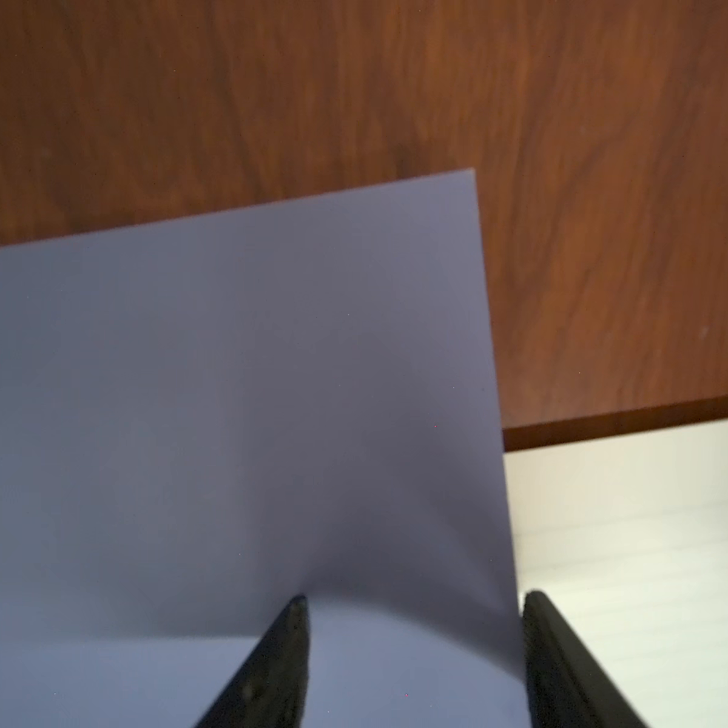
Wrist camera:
which direction should the robot hand go, and how much, to face the notebook at (172,423) straight on
Report lengths in cm.
Left 5.4 centimeters and up 3.9 centimeters.
how far do I still have to push forward to be even with the notebook at (172,423)
Report lengths in cm.
Approximately 1.3 centimeters.
